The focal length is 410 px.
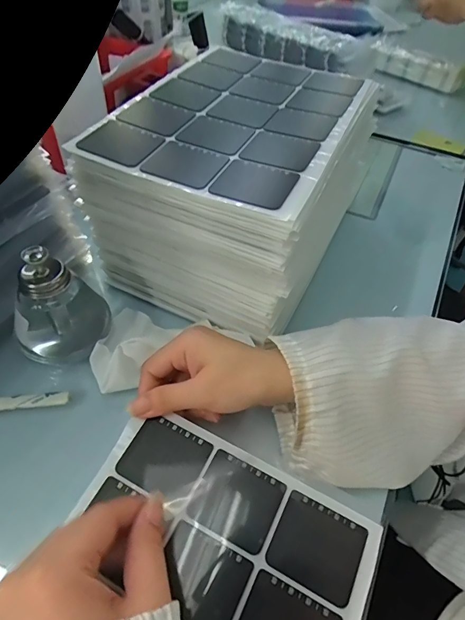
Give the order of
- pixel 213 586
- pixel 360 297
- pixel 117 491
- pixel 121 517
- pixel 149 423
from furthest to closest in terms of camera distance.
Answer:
pixel 360 297, pixel 149 423, pixel 117 491, pixel 213 586, pixel 121 517

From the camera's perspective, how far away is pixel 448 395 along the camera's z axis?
300 millimetres

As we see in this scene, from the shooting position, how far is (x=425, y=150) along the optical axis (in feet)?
2.079

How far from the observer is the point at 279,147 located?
35.8cm

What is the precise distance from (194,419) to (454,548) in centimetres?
21.3

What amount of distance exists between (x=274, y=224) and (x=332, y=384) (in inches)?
4.59

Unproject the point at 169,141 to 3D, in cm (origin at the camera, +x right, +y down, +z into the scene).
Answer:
(-5.2, -14.1, 33.9)

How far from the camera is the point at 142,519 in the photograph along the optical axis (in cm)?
22.5

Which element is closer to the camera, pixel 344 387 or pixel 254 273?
pixel 344 387

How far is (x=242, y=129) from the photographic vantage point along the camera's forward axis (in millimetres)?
359

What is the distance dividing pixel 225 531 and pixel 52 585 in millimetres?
124

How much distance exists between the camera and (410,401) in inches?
11.79

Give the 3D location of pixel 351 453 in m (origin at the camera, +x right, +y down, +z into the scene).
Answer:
(0.083, 0.100, 0.282)

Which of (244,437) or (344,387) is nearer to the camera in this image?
(344,387)

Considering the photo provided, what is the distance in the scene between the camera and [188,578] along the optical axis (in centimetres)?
25.2

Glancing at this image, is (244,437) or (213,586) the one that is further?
(244,437)

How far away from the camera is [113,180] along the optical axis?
0.321 metres

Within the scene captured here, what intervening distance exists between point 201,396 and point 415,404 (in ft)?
0.520

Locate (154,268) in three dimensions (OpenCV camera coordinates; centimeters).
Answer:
(-7.3, -3.9, 37.9)

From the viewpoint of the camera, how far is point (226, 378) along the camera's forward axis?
0.967 feet

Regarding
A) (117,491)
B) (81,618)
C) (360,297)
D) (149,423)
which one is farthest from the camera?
(360,297)

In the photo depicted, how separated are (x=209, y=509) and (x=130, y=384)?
0.122 metres

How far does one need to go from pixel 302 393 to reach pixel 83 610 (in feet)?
0.537
